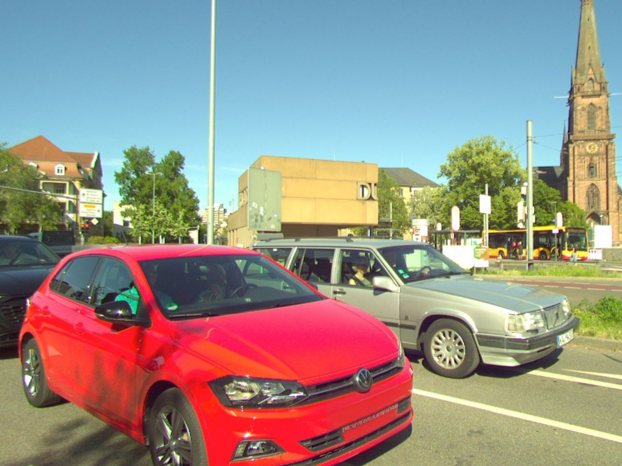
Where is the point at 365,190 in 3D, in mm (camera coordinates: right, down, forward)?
(4270, -3222, 39141)

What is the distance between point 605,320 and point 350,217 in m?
30.5

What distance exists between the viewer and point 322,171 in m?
38.0

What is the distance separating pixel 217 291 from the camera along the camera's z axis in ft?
15.7

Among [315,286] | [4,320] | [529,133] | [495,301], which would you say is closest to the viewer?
[315,286]

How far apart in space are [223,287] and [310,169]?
109 feet

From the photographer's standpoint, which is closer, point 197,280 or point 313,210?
point 197,280

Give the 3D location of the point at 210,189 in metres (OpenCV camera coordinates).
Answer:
(-2.91, -1.24, 15.21)

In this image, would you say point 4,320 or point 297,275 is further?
point 4,320

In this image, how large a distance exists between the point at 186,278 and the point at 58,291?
123 centimetres

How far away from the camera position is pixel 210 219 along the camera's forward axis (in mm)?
15183

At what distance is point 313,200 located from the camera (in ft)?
124

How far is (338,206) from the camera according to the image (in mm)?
38147

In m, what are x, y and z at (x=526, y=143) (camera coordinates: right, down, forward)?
(10.37, -4.20, 23.24)

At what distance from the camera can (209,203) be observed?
1514cm

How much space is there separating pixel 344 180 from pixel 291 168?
4173 millimetres

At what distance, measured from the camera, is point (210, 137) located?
1530cm

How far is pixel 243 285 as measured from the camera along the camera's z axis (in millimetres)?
4993

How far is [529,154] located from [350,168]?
56.8 feet

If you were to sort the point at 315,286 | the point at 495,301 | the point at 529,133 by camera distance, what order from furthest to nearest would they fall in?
the point at 529,133
the point at 495,301
the point at 315,286

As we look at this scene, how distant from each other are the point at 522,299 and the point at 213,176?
11694 millimetres

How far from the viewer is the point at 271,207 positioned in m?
13.8

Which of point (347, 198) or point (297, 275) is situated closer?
point (297, 275)
